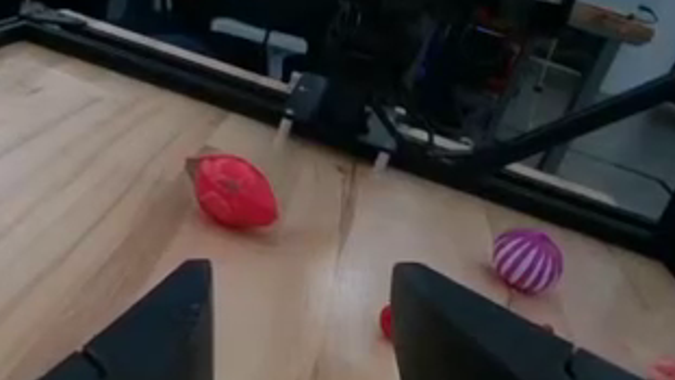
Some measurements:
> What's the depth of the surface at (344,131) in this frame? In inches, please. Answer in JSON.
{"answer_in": 30.7}
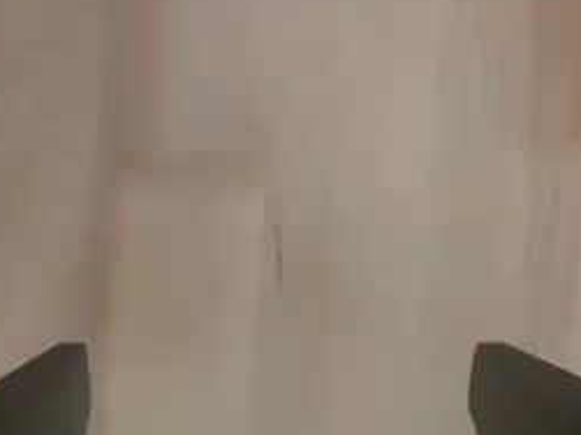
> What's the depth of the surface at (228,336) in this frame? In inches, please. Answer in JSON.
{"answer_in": 8.4}
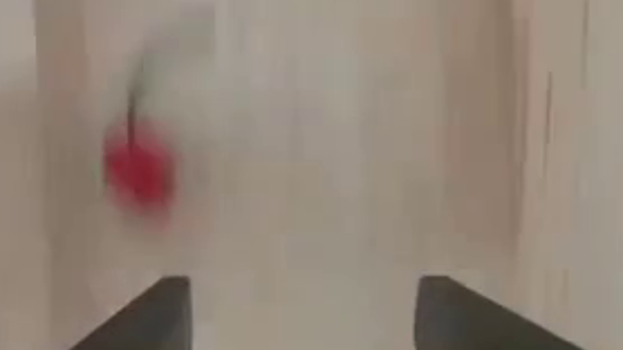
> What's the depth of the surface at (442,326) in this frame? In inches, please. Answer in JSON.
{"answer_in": 3.8}
